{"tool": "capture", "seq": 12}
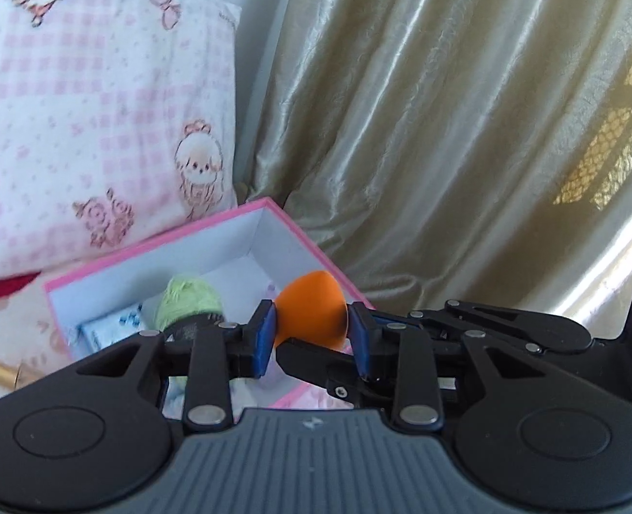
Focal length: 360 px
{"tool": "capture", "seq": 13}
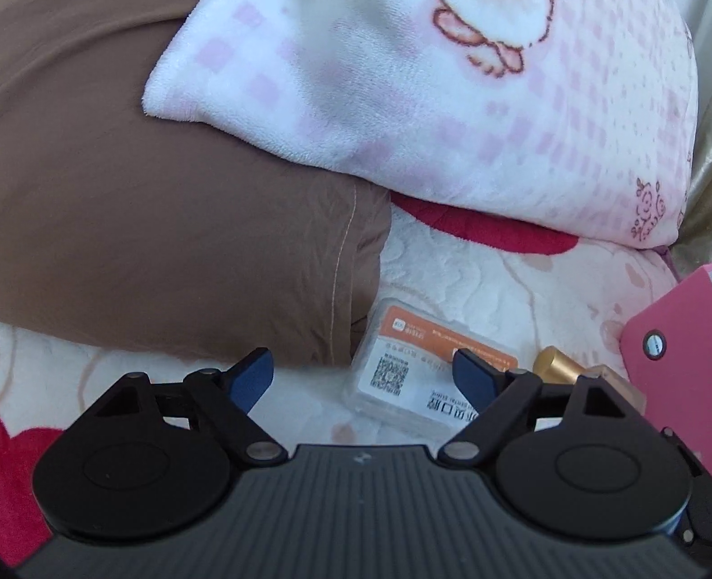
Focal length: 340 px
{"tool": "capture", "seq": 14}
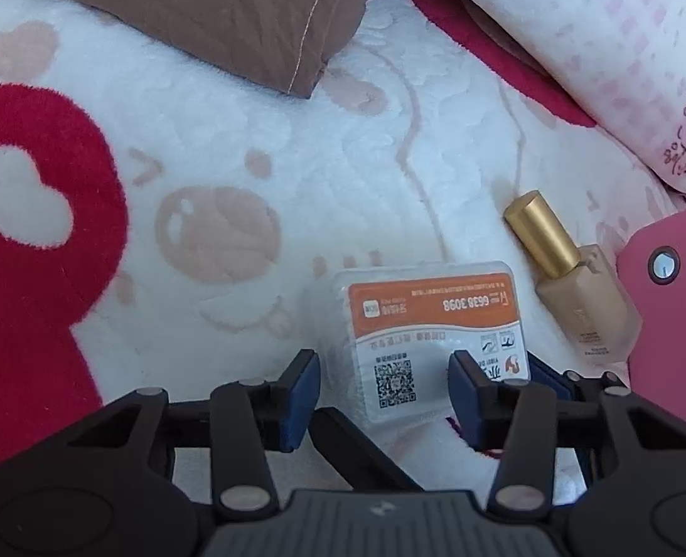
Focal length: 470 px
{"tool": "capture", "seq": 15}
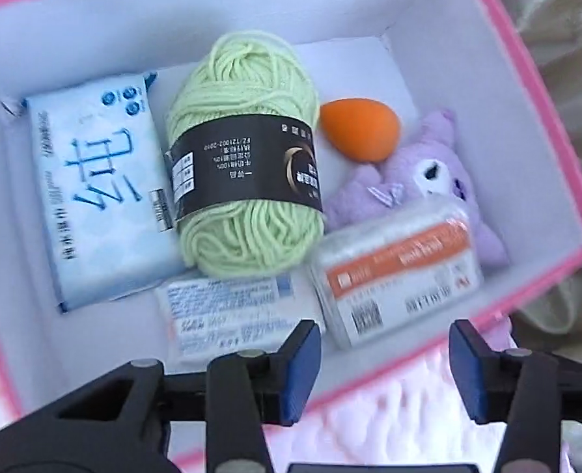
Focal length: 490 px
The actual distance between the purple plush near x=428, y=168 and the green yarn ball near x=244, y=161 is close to 12.8 cm.
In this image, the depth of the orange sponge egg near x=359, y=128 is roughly 29.0 cm.
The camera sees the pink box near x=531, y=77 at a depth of 24.1 cm.
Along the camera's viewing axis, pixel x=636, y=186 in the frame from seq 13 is 24.3 cm out.
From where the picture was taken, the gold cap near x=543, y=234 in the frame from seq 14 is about 23.0 cm away.
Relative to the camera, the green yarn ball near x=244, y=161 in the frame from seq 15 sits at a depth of 21.7 cm.
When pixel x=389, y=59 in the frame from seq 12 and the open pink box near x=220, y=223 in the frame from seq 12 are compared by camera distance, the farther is pixel x=389, y=59 in the frame from seq 12.
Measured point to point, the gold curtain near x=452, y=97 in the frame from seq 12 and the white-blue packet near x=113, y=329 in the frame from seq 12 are 59.1 cm apart.
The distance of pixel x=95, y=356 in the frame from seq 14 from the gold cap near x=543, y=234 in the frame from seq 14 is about 21.4 cm.
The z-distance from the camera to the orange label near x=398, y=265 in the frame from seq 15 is 25.0 cm.
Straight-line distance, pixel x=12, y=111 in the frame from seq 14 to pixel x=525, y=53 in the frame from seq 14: 29.7 cm.
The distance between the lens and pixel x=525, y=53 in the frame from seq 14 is 27.4 cm.
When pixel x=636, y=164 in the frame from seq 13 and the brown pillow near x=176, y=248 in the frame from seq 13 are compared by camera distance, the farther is pixel x=636, y=164 in the frame from seq 13.
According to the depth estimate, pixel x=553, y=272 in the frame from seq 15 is 22.6 cm from the camera.
